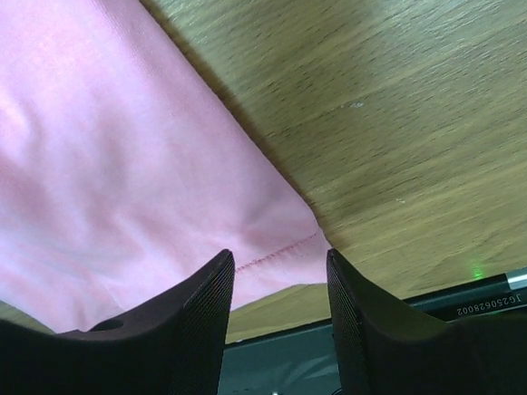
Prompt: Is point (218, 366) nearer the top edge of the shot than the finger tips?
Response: No.

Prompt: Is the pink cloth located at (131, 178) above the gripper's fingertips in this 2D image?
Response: Yes.

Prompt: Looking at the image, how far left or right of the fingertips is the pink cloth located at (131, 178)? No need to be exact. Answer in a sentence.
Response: The side offset from the fingertips to the pink cloth works out to 6 cm to the left.

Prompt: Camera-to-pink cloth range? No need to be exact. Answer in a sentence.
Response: The depth at the pink cloth is 15 cm.

